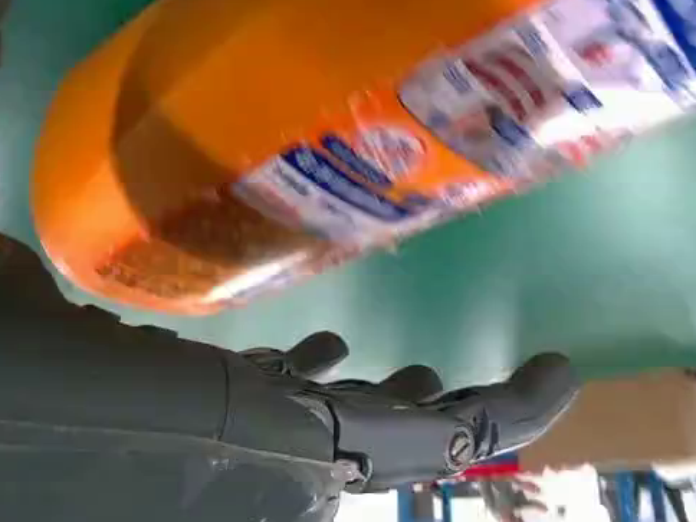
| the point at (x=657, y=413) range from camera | 28.3 inches |
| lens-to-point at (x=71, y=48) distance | 7.9 inches |
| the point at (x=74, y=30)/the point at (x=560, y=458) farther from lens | The point at (x=560, y=458) |
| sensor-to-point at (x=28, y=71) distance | 8.5 inches |
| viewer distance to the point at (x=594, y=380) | 30.6 inches |
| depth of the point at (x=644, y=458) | 28.1 inches |
